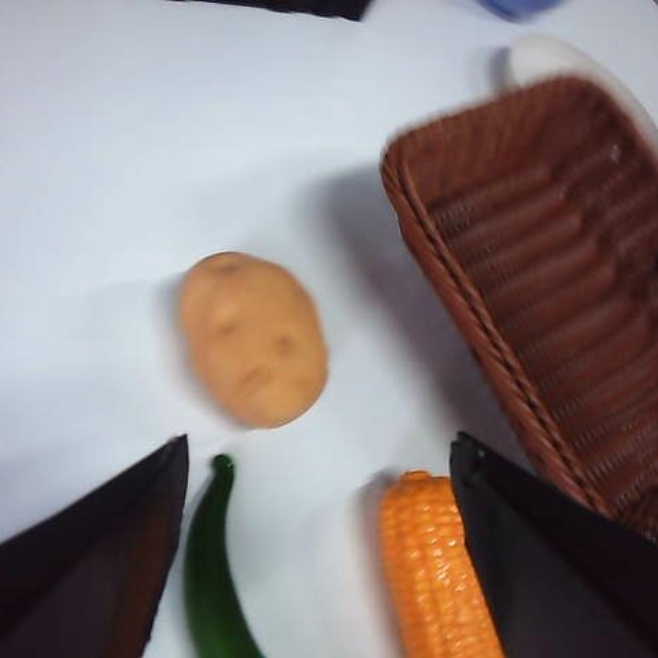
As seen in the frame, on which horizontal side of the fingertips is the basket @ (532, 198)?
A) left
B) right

B

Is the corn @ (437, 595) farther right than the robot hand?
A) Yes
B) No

A

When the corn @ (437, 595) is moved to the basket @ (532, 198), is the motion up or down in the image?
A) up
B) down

A

